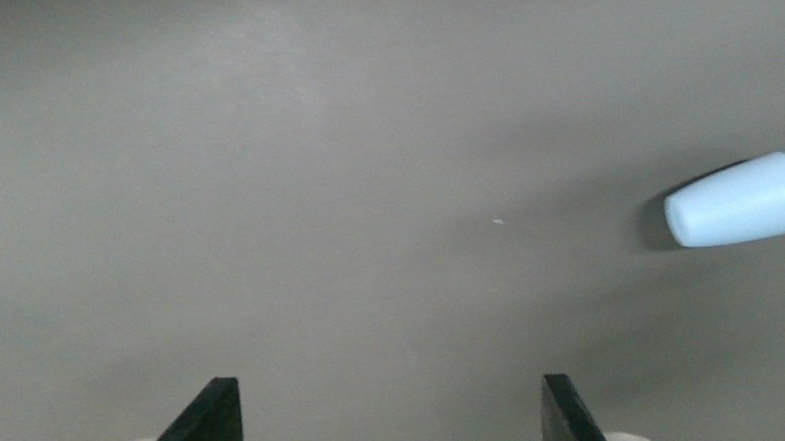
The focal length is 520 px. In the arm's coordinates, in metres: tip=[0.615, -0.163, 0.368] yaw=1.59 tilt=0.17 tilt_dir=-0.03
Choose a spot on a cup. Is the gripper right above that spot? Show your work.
Cup: at (740, 199)
Going straight down, the gripper lands at: (418, 183)
Error right in the image ≈ 0.295 m
Error up in the image ≈ -0.007 m
Image right, in the arm's axes = (cos(yaw), sin(yaw)) = (cos(1.59), sin(1.59)) = (-0.019, 1.000)
Image up, in the arm's axes = (-sin(yaw), cos(yaw)) = (-1.000, -0.019)
Move = error right × image right + error up × image up = 0.295 × (-0.019, 1.000) + (-0.007) × (-1.000, -0.019) = (0.001, 0.295) m
New position = tip + move = (0.615, -0.163) + (0.001, 0.295) = (0.616, 0.132) m
Length of the move = √(0.001² + 0.295²) = 0.295 m
Lined up (within 0.02 m)? 0.295 ≥ 0.02, so no
